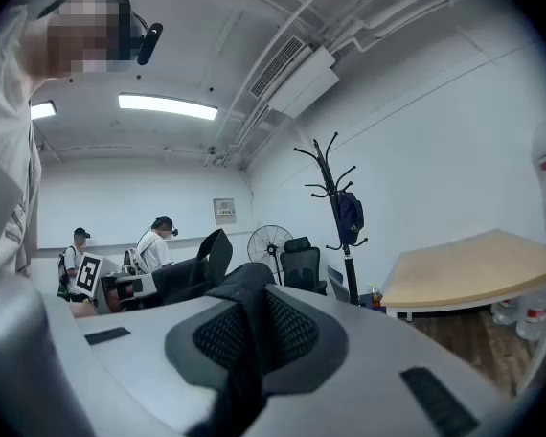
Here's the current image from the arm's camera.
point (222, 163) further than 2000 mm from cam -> Yes.
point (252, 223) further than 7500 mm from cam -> No.
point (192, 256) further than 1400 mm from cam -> Yes.
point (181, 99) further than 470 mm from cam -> Yes.
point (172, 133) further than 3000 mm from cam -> No.
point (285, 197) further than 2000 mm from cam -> Yes.
